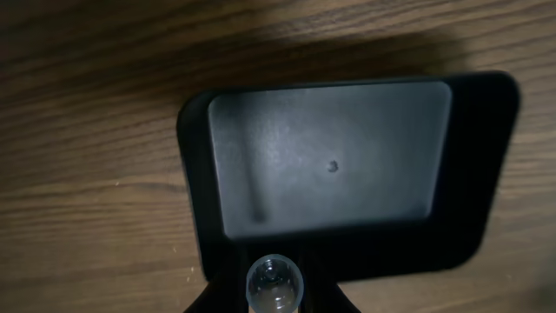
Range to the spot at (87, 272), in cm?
21.3 cm
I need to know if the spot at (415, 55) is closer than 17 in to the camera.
yes
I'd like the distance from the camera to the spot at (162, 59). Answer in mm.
164 mm
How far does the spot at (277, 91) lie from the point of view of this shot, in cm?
17.6 cm
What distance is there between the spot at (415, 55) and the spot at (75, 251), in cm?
27.4 cm
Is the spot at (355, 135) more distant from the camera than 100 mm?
yes
